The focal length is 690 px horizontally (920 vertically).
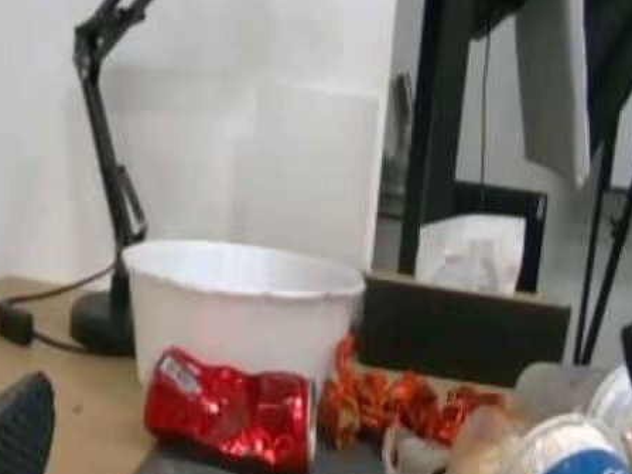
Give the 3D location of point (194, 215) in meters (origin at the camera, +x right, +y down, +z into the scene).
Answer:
(-0.154, -0.018, 0.877)

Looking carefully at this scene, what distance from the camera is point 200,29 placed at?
2.813ft

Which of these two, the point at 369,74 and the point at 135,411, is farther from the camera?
the point at 369,74

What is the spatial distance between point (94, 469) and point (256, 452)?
4.39 inches

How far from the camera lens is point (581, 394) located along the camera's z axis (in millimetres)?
511

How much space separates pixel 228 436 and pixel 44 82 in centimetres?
56.1

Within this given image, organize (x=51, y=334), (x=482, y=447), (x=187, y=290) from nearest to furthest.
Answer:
(x=482, y=447), (x=187, y=290), (x=51, y=334)

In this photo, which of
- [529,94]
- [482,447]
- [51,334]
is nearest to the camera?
[482,447]

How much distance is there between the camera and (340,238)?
2.701 feet

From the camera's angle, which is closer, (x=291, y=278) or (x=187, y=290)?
(x=187, y=290)

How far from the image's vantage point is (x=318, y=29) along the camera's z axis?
2.781 feet

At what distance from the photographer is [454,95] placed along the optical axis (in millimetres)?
976

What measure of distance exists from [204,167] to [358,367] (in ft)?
0.913

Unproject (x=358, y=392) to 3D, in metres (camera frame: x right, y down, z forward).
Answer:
(0.036, 0.098, 0.570)

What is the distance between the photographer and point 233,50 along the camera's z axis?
0.857 metres

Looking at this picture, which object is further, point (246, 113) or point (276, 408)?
point (246, 113)

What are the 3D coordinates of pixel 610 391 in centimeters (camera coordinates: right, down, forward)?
(20.0, 8.0, 47.4)

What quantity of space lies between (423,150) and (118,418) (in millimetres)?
674

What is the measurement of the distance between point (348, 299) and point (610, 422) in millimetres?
209

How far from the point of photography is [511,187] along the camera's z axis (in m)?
2.749

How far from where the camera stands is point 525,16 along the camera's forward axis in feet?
4.919

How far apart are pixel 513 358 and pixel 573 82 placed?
64.4 cm

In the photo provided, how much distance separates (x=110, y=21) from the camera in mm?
748
